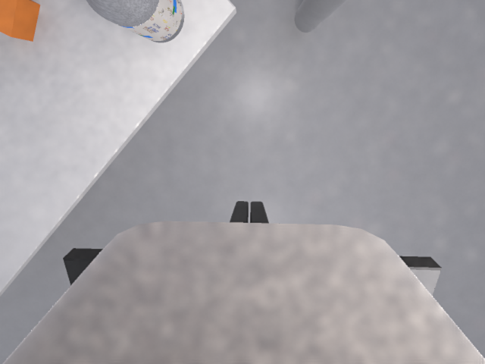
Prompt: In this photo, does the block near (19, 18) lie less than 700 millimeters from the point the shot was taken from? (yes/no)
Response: Yes.

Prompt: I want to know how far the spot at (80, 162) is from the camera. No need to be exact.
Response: Approx. 42 centimeters.

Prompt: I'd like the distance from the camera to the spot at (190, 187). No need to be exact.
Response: Approx. 117 centimeters.

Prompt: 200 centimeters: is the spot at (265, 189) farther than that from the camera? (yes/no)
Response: No.

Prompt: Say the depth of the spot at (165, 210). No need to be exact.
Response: Approx. 122 centimeters.

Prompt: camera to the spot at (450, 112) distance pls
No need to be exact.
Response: Approx. 104 centimeters.

